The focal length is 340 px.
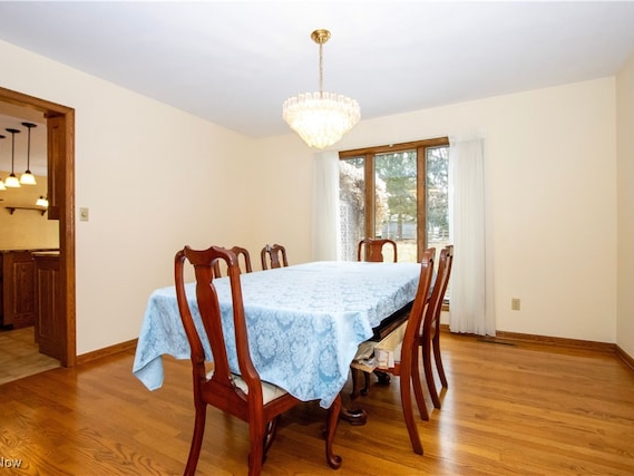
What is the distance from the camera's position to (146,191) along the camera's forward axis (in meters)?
3.38

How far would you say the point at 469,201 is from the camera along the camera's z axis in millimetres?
3471

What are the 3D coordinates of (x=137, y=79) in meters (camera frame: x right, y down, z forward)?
(-1.58, -1.40, 3.00)

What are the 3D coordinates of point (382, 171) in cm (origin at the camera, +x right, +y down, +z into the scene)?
(80, -81, 411)

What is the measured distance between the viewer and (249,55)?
102 inches

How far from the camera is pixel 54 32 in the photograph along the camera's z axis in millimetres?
2282

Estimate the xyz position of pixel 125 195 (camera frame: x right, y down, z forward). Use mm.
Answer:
(-1796, -397, 3181)

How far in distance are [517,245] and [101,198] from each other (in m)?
3.91

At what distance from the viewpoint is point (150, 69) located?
2.81 metres

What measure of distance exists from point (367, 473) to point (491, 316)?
2.45m

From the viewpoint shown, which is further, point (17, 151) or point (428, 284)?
point (17, 151)

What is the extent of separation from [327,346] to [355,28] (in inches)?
80.6

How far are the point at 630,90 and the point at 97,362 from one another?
4.84 meters

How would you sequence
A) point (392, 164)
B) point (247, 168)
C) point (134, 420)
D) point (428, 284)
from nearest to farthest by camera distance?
point (428, 284) → point (134, 420) → point (392, 164) → point (247, 168)

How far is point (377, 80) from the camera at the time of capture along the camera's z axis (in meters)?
3.04

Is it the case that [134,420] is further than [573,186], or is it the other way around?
[573,186]

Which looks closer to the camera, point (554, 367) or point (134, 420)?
point (134, 420)

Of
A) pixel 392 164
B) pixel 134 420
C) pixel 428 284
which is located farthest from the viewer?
pixel 392 164

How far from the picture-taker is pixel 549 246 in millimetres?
3226

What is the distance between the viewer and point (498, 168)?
11.2 ft

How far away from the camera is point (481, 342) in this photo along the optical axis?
3.27 meters

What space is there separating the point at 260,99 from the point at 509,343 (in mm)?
3414

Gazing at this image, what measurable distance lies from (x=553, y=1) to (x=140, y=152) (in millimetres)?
3426
